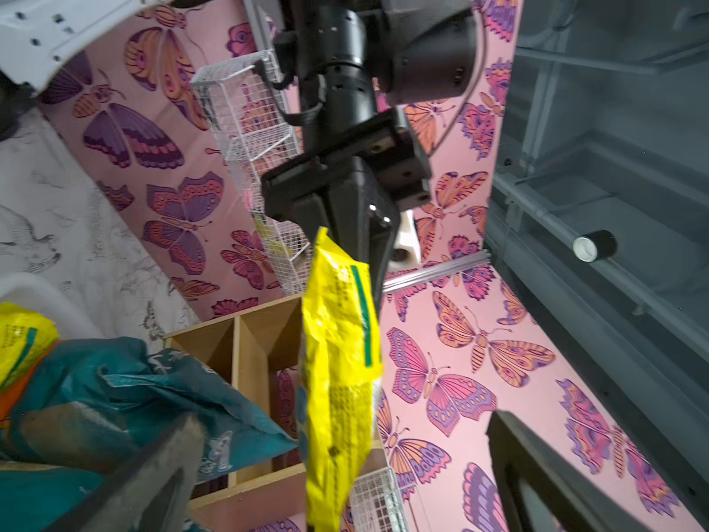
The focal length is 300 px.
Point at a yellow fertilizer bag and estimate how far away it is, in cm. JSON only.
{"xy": [341, 355], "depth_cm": 13.2}
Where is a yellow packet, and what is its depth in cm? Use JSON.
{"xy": [16, 333], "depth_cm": 21.1}
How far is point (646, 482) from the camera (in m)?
0.62
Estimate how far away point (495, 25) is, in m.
0.66
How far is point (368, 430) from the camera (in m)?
0.13
